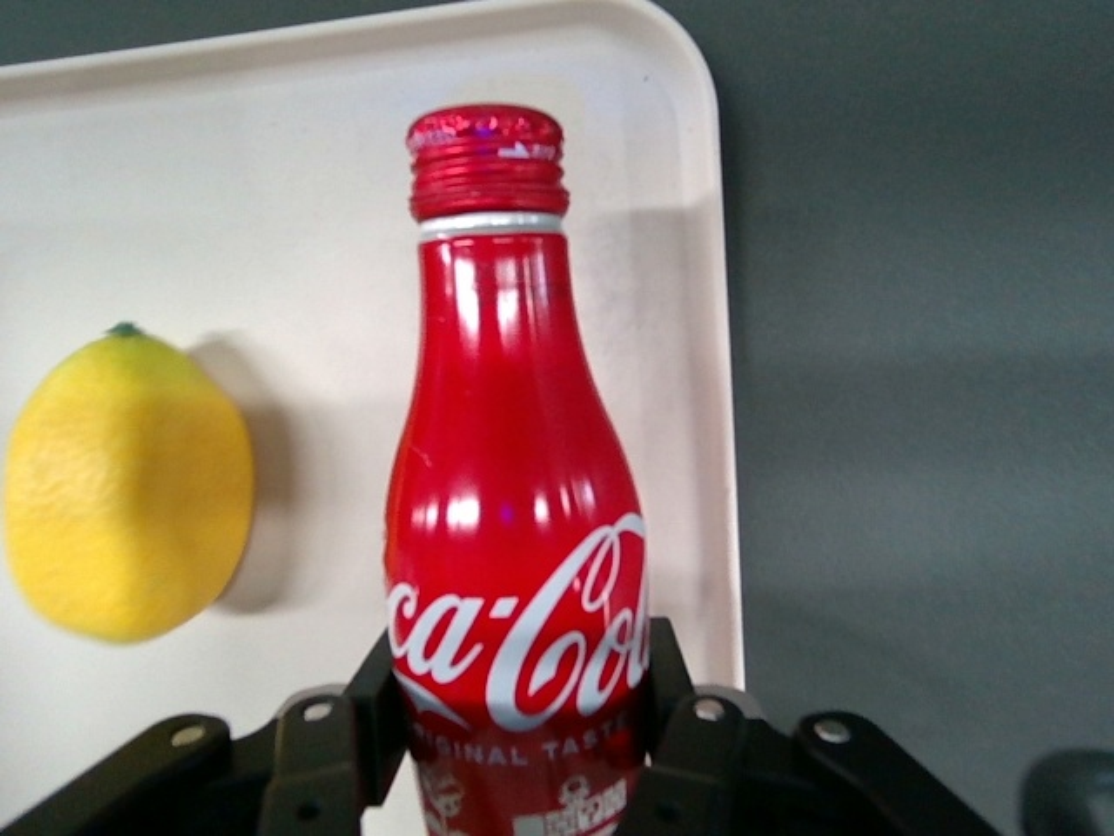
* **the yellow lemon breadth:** 7 centimeters
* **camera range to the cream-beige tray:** 20 centimeters
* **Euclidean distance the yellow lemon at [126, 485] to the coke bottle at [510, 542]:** 11 centimeters
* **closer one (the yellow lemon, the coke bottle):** the coke bottle
